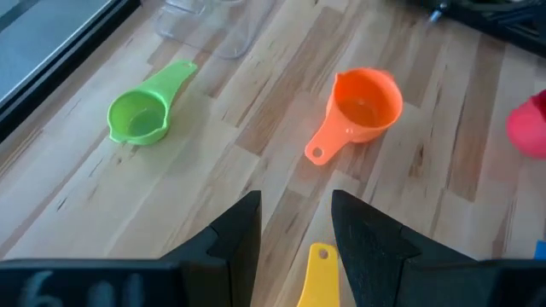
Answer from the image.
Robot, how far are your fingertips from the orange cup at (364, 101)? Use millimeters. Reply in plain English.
Straight-line range from the fingertips to the orange cup at (364, 101): 309mm.

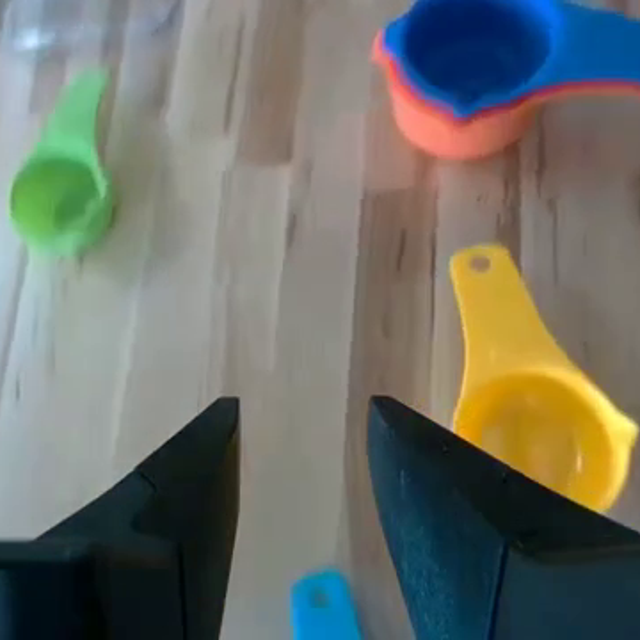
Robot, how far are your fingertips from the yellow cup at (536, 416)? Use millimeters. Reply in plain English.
Straight-line range from the fingertips to the yellow cup at (536, 416): 219mm.

